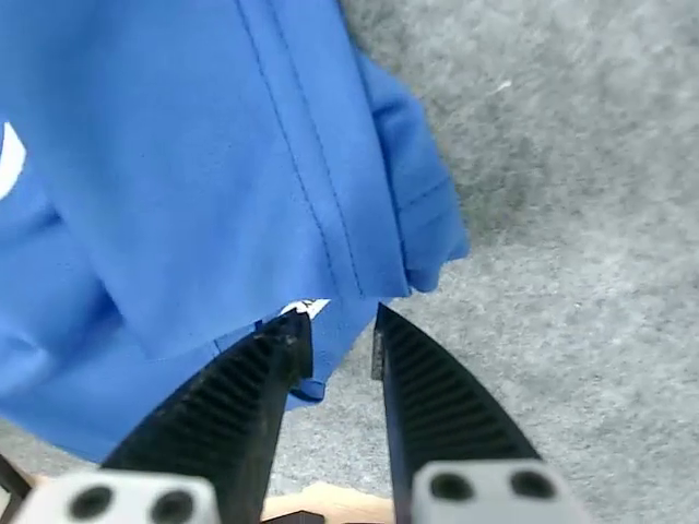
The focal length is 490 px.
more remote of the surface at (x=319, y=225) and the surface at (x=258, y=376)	the surface at (x=319, y=225)
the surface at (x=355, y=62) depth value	11.1 centimeters
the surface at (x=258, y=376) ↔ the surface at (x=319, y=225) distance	4.3 centimeters
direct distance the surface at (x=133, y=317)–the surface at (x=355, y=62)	9.3 centimeters
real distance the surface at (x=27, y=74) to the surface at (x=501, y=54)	10.4 centimeters
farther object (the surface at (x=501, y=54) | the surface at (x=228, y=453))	the surface at (x=501, y=54)
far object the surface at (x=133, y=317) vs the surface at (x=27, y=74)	the surface at (x=133, y=317)
